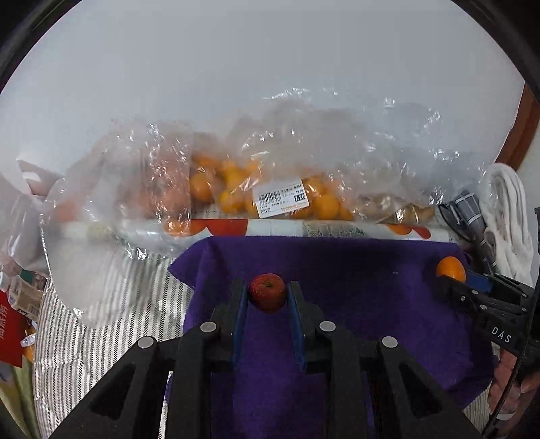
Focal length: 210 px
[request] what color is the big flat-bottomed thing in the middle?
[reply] it's dark purple.
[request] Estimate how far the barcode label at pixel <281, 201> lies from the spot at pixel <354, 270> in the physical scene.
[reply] 107 millimeters
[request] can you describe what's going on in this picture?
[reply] a dark gripper is at the bottom with a small round reddish-orange item at its tip, over a purple area. behind that there's clear crinkly plastic with a bunch of round orange and yellow items inside. a pale wall fills the background.
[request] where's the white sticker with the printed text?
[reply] on the clear plastic bag
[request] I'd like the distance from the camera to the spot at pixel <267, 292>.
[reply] 114 millimeters
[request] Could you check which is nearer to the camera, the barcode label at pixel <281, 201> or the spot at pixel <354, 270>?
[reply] the spot at pixel <354, 270>
